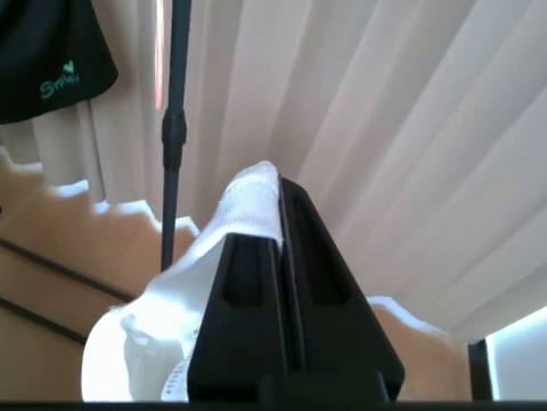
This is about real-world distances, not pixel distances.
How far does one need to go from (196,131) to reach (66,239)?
61.6 centimetres

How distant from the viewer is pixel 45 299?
107.3 cm

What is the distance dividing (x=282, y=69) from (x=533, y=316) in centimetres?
101.7

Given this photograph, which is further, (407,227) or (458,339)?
(458,339)

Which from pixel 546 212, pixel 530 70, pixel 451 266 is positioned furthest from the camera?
pixel 451 266

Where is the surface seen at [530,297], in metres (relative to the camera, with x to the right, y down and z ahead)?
(0.715, 0.256, 1.090)

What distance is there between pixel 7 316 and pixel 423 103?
1.23 metres

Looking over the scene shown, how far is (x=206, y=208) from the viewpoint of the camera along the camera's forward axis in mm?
1217

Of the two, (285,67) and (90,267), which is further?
(90,267)

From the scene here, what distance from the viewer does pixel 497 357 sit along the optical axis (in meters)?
1.22

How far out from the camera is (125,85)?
3.190 feet

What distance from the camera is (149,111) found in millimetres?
990

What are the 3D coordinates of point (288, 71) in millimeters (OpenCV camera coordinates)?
(33, -303, 844)

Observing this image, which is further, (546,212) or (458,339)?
(458,339)

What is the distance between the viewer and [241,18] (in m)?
0.75

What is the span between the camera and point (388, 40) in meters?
0.73

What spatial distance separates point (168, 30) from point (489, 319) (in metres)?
1.25

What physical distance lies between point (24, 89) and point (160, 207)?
640 millimetres

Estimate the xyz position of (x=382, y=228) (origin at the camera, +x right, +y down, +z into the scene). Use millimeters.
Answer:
(307, 66, 1083)

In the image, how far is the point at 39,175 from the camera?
1362 mm

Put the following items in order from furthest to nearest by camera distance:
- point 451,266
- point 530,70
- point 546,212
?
point 451,266 > point 546,212 > point 530,70

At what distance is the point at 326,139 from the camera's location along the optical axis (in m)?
0.92

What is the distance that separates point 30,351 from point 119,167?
0.59 meters
